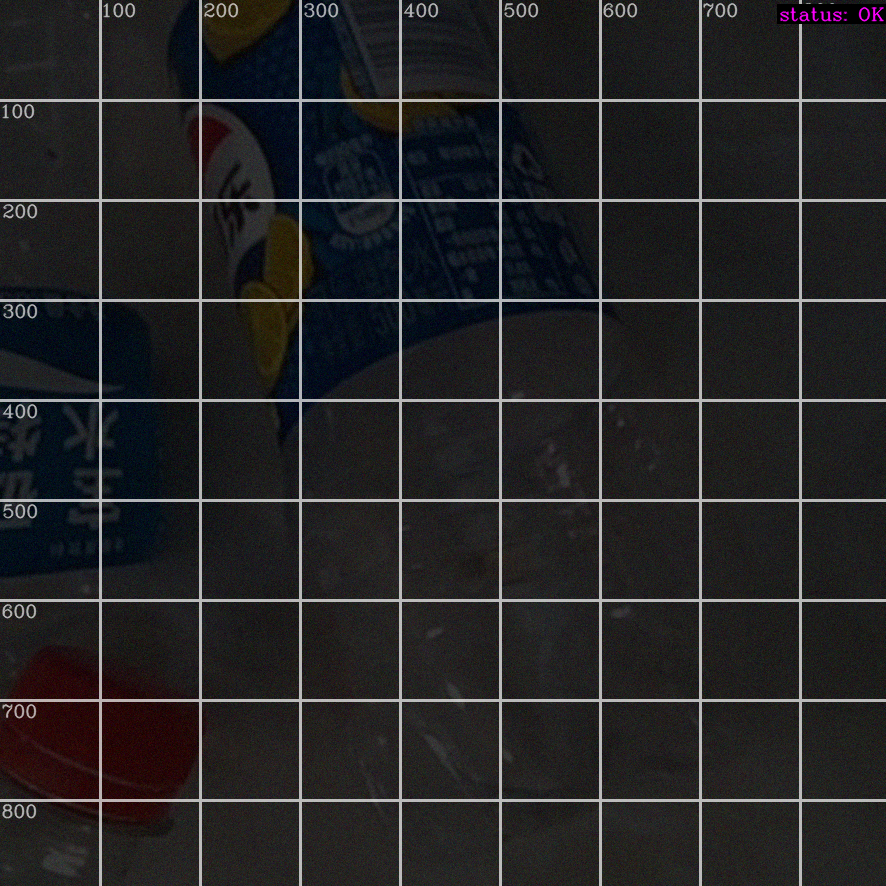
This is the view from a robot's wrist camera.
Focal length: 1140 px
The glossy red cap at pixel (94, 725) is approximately 2.9 centimetres in width.
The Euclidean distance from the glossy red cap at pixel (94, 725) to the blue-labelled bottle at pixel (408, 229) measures 8.5 centimetres.
